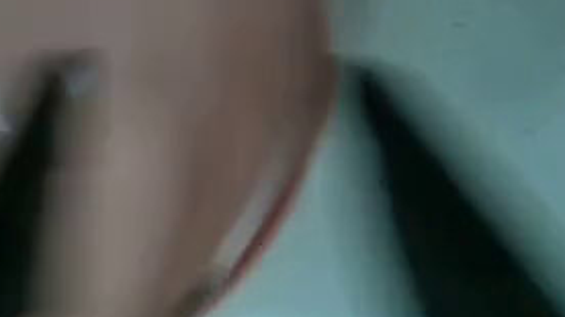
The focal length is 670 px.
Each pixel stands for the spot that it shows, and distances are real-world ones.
> Distance of the spot at (324, 248) relative to the spot at (295, 297)? Roughly is fine.
13 millimeters
> Looking at this photo, what's the depth of the spot at (324, 248)? Roughly is fine.
165 millimeters
> Camera-to-spot at (539, 5) range? Roughly is fine.
185 millimeters
